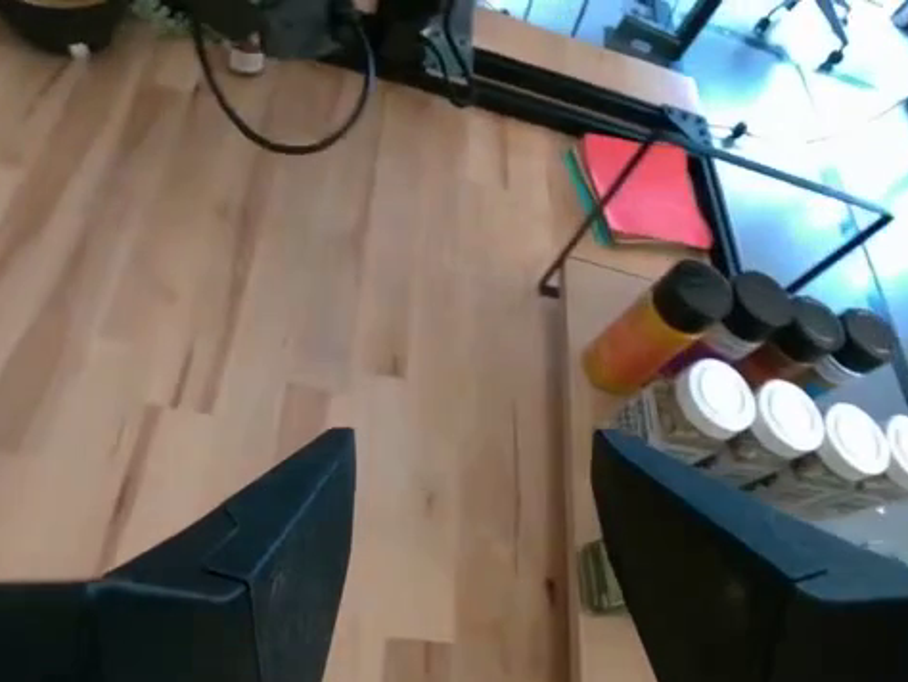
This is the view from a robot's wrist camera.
I'm about to grab the pale lid at [717, 403]. How wide is it?
1: 1.8 inches
2: 1.0 inches
3: 6.0 inches
4: 3.2 inches
1
If I'm looking through this camera, how far away is the pale lid at [717, 403]?
1: 13.8 inches
2: 24.8 inches
3: 7.6 inches
1
